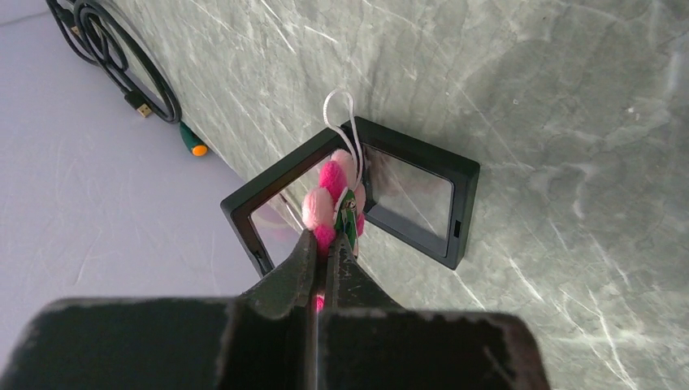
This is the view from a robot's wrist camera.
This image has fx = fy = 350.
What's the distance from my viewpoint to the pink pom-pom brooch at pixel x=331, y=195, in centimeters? ~13.5 centimeters
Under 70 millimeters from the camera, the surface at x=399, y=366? yes
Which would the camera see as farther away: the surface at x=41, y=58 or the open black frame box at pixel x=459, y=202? the surface at x=41, y=58
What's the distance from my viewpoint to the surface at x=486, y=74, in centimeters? ~11.6 centimeters
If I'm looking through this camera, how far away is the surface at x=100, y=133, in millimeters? ~408 millimeters
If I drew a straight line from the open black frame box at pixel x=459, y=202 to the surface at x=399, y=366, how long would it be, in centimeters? ~12.8 centimeters
